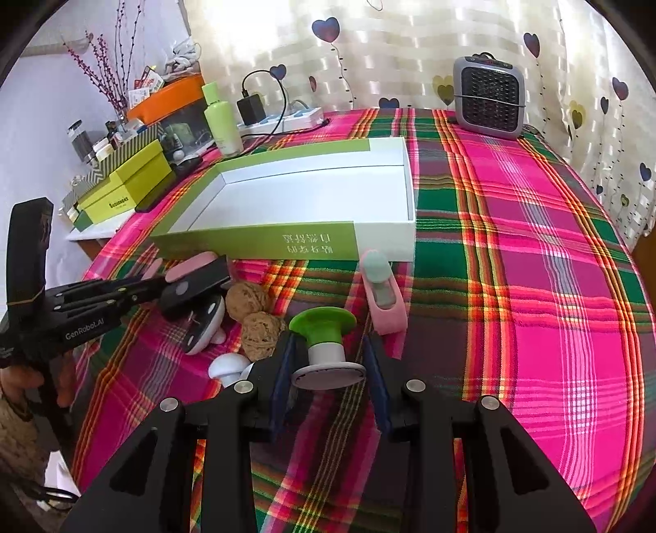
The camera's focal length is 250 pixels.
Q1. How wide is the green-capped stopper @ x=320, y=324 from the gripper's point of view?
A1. Probably around 1.6 cm.

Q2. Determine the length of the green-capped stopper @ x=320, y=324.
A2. Around 3.1 cm, longest side.

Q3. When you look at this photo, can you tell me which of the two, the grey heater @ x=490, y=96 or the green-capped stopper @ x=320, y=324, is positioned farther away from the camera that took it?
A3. That's the grey heater.

